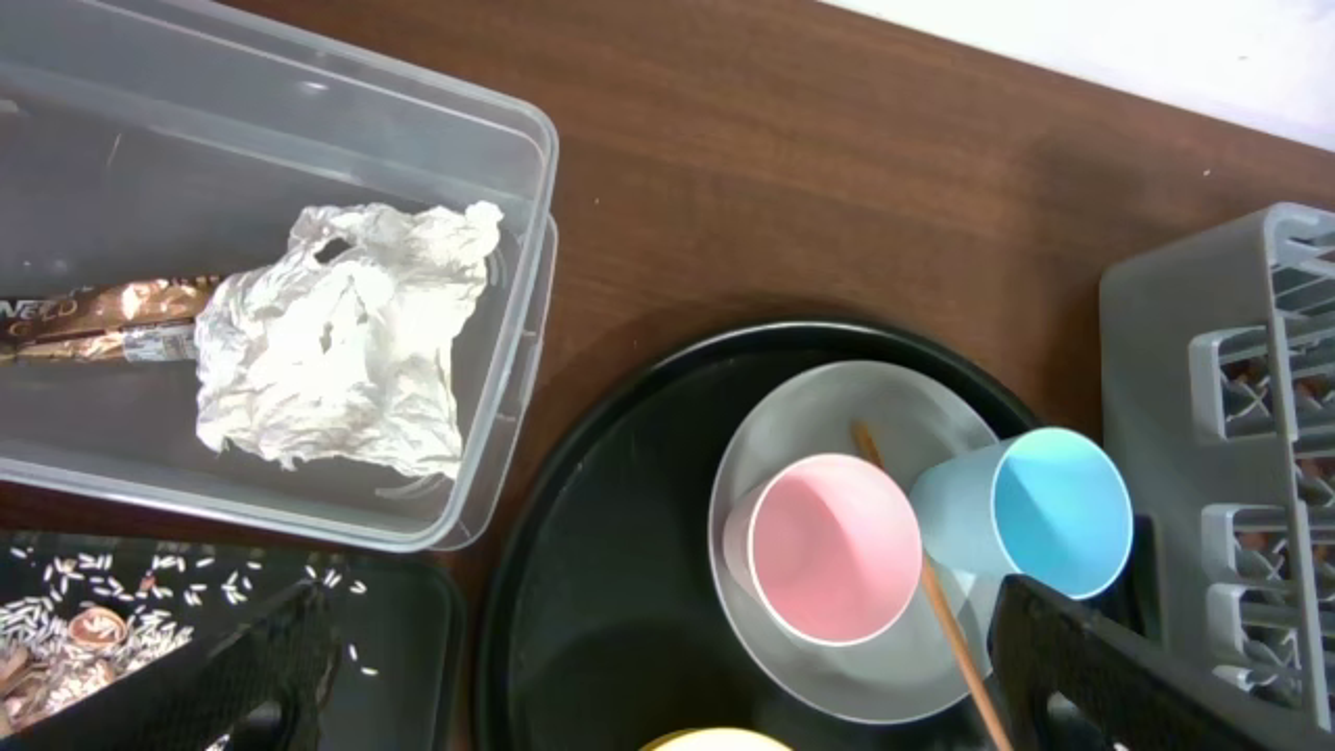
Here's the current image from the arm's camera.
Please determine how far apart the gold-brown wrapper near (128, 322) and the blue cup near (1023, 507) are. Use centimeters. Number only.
43.3
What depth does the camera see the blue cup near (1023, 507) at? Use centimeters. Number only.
34.5
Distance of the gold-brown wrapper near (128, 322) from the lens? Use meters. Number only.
0.296
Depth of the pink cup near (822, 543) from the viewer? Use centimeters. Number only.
29.6
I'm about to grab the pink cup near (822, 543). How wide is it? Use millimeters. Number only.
77
